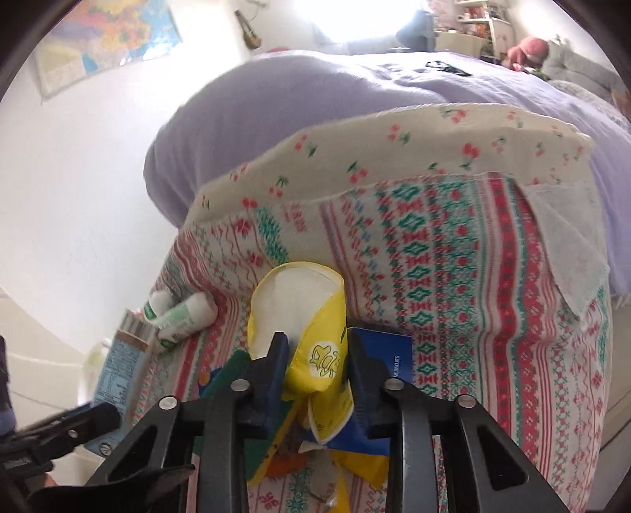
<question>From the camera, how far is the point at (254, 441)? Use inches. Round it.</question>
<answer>4 in</answer>
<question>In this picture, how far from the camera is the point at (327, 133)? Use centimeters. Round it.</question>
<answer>12 cm</answer>
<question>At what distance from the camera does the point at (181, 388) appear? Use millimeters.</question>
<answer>214 mm</answer>
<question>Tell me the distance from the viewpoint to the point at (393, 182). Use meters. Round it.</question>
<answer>0.13 m</answer>
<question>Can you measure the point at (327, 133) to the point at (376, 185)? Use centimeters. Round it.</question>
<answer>4 cm</answer>
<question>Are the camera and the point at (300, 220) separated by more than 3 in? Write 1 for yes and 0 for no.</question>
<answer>1</answer>
